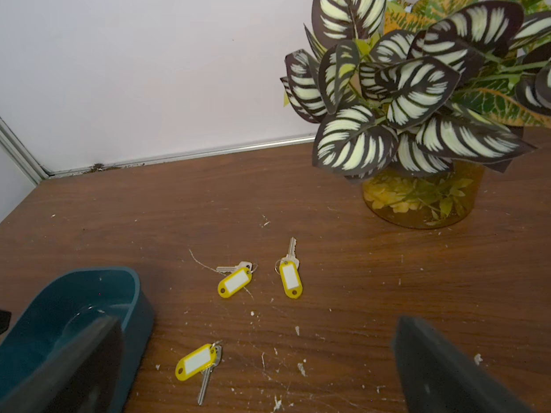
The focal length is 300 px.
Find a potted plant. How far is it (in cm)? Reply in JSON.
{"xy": [422, 83], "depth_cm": 19.8}
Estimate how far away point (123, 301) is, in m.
0.416
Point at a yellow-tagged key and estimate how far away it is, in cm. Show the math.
Location: (198, 361)
Opposite edges: (175, 373), (216, 350)
Span in pixels = sqrt((216 - 175)^2 + (373 - 350)^2) = 47 px
Actual span ≈ 5.2 cm
Depth = focal length * actual span / span in pixels = 300 * 5.2 / 47 = 33.2 cm
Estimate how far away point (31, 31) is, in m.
0.610
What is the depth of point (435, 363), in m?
0.076
